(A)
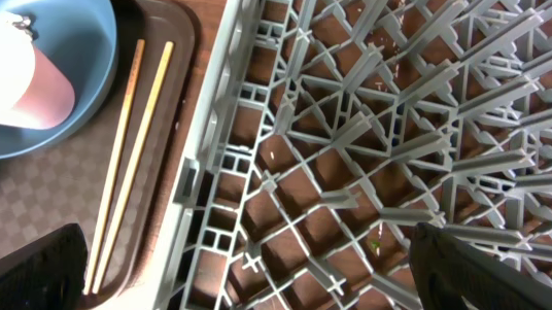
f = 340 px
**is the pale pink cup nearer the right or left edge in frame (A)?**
left

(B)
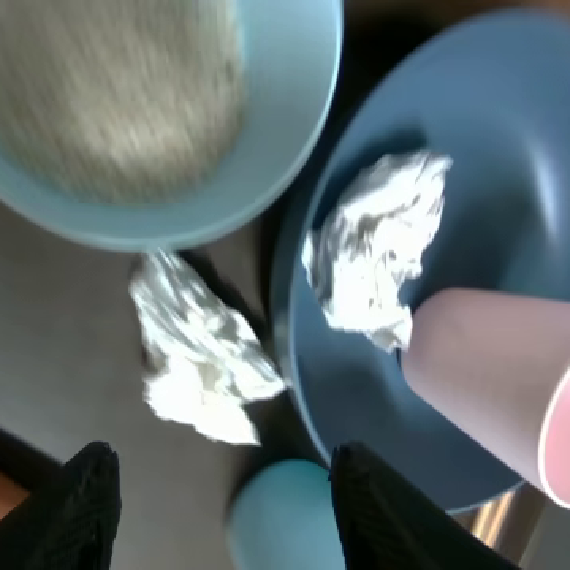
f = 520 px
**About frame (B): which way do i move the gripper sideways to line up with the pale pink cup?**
right

